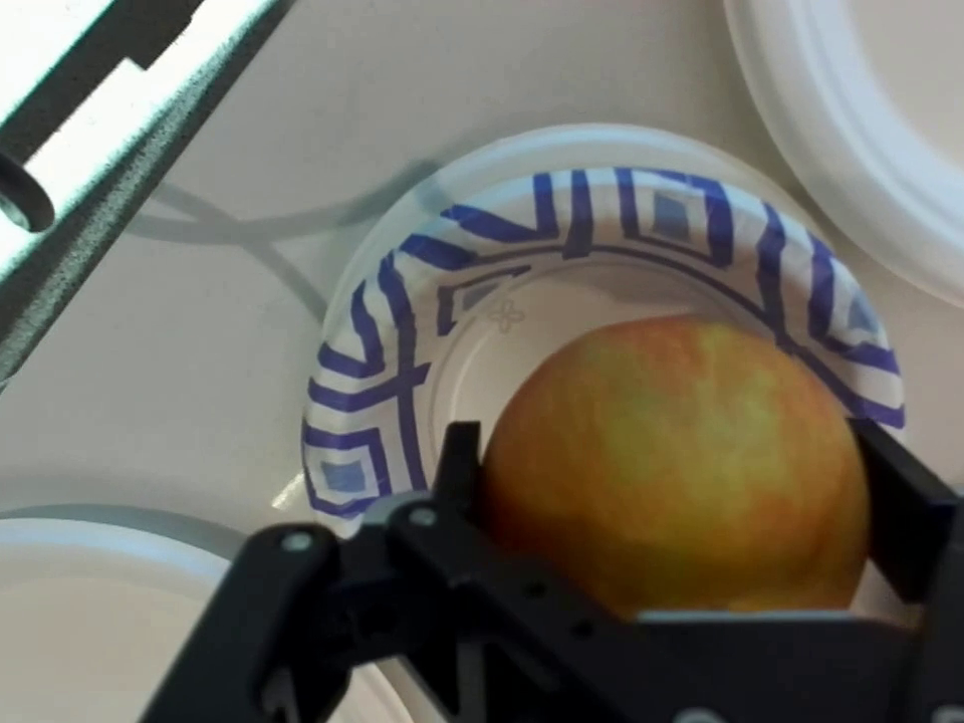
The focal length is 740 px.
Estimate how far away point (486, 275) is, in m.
0.188
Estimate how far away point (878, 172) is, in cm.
18.3
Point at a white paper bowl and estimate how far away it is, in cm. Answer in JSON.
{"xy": [380, 392], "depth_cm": 19.5}
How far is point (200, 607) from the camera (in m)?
0.242
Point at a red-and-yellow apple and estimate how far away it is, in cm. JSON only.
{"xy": [681, 473], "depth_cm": 12.0}
